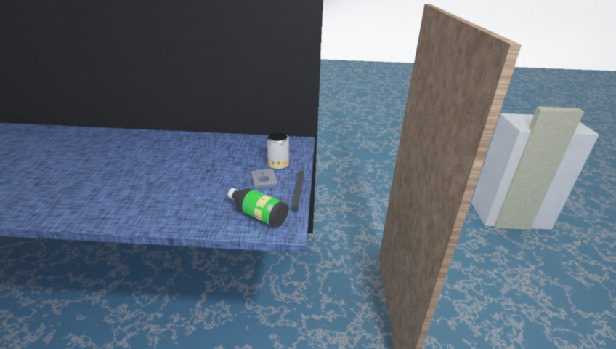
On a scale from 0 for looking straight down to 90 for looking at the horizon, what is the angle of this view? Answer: 59°
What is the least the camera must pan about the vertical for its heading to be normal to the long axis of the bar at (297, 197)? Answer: 85°
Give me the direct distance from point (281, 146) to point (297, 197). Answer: 8.4 inches
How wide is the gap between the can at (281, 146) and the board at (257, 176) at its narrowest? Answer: 0.6 inches
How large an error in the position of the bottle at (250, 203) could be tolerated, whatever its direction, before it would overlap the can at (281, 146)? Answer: 8.1 inches
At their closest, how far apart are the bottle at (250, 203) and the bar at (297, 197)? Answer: 1.4 inches
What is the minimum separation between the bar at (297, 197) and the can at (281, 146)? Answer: 2.6 inches
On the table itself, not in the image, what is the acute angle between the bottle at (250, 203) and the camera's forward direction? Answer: 57°
